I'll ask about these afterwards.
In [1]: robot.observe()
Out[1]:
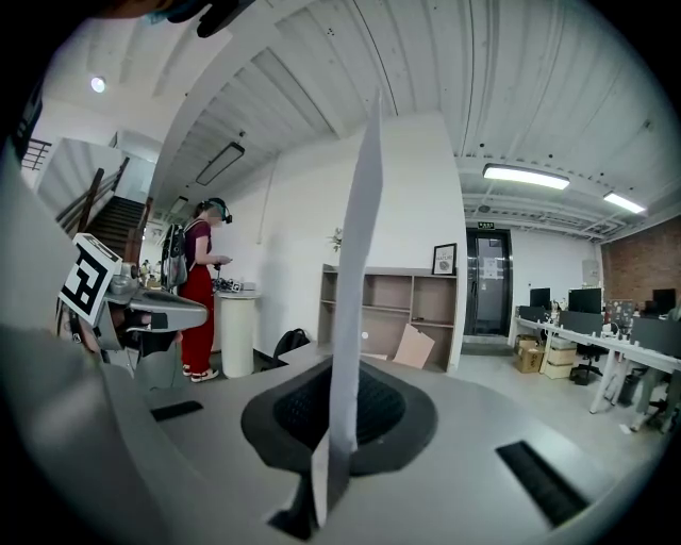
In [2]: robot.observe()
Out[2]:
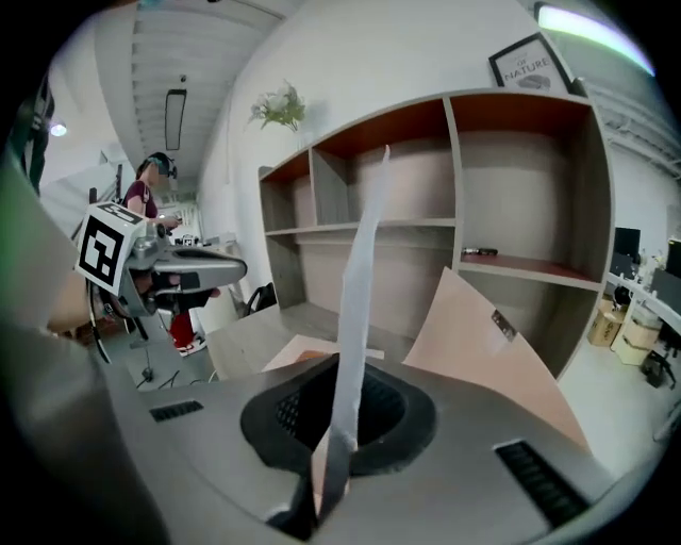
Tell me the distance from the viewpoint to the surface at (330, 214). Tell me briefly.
Looks like 0.43 m.

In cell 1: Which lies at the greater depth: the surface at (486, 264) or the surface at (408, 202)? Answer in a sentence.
That would be the surface at (486, 264).

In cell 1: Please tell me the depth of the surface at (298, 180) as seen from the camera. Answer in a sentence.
The surface at (298, 180) sits about 1.72 m away.

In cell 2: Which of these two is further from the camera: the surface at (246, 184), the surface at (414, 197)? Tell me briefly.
the surface at (246, 184)

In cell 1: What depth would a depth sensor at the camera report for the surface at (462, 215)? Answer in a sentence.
That's 0.99 m.

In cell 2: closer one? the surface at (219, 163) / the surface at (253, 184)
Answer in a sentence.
The surface at (253, 184) is nearer.

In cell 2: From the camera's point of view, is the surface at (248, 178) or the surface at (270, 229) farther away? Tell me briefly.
the surface at (248, 178)

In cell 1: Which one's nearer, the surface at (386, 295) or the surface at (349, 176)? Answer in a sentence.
The nearer one is the surface at (386, 295).

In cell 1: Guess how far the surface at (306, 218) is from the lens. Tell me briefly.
Around 1.58 m.

